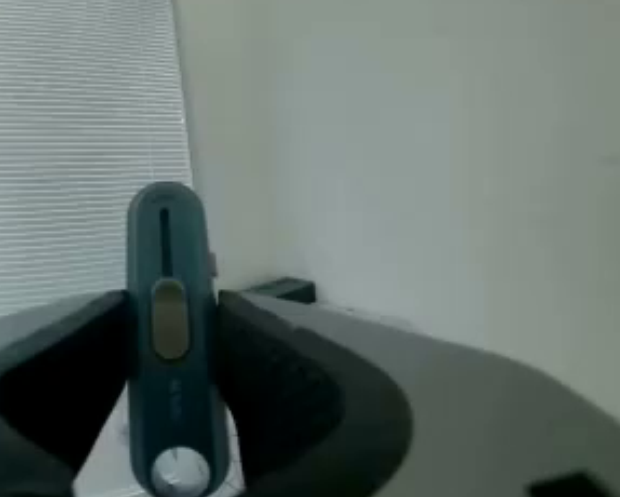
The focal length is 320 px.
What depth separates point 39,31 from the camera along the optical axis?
667 mm

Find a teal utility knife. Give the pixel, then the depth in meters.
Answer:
(163, 238), 0.101 meters

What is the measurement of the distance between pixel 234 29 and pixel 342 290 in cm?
112.6

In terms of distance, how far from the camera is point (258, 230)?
4.287ft

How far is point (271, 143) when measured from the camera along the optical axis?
1238 millimetres

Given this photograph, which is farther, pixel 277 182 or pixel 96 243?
pixel 277 182

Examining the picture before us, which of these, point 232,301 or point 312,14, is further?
point 312,14

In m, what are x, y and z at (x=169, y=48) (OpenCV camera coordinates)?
(-0.503, -0.764, 1.018)

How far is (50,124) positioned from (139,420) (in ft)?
3.591

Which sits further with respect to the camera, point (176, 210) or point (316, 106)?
point (316, 106)

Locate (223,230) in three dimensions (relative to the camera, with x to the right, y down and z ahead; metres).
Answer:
(-0.311, -0.060, 1.204)

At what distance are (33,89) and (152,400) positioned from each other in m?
1.143

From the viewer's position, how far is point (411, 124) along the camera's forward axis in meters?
0.842

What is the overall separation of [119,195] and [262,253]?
599 mm

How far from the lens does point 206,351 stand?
10.4 cm

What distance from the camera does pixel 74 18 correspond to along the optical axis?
74.1cm

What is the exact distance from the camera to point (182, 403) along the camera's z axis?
97 mm

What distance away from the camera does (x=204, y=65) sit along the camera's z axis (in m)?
1.095
